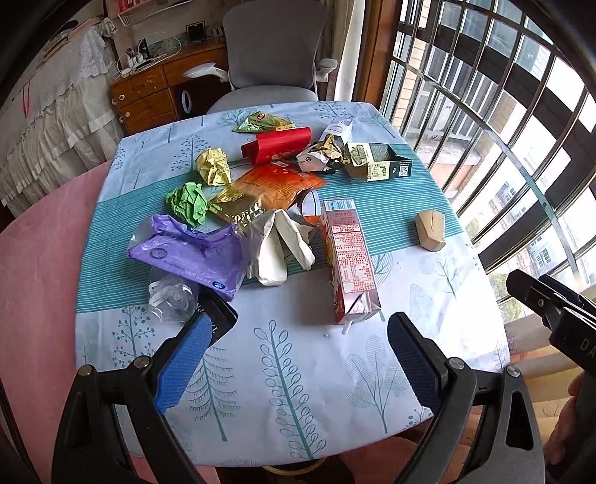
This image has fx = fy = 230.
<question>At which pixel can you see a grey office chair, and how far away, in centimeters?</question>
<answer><272, 56>, 76 centimetres</answer>
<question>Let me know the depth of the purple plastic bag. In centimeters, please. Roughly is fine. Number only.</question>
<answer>24</answer>
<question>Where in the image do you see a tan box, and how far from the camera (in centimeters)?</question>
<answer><430, 231>, 28 centimetres</answer>
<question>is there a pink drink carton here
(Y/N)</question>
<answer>Y</answer>
